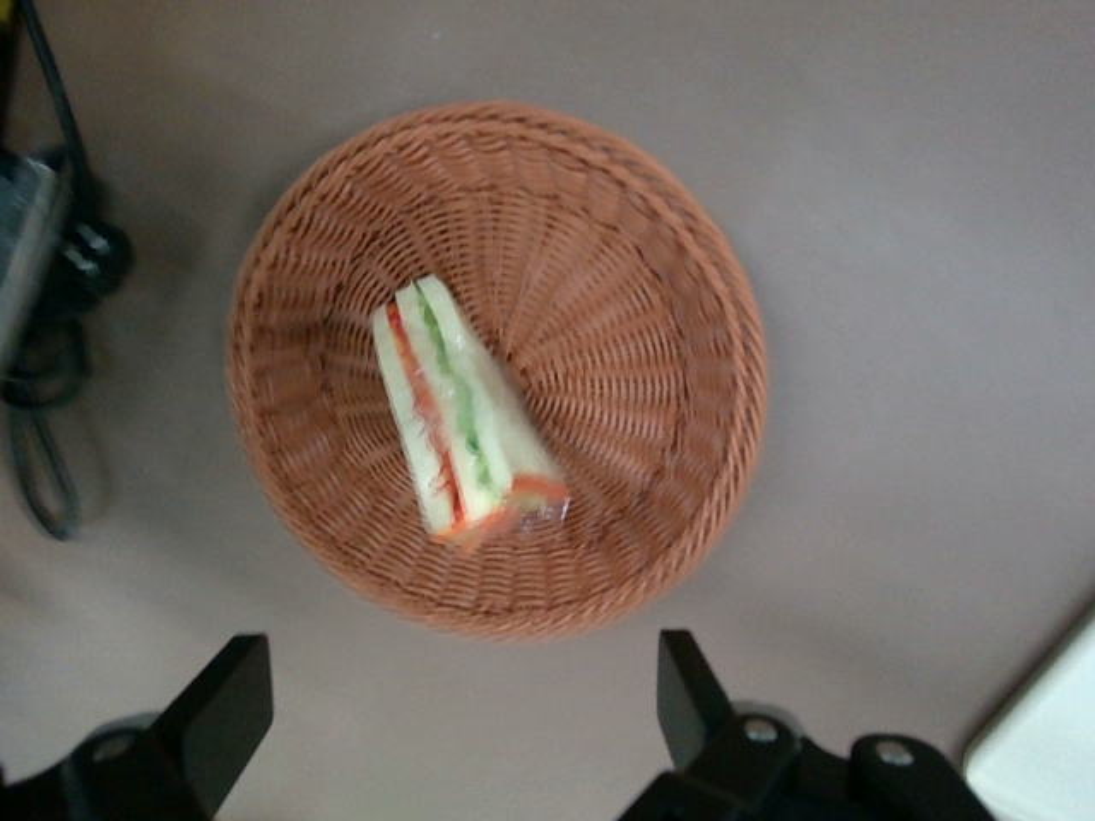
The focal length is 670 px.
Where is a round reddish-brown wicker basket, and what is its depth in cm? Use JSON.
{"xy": [686, 342], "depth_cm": 37.1}
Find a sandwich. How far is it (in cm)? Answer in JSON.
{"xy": [461, 421], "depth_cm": 31.3}
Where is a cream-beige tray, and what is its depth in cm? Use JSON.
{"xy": [1047, 755], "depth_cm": 42.8}
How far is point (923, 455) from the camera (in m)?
0.388
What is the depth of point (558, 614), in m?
0.391
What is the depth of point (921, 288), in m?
0.363
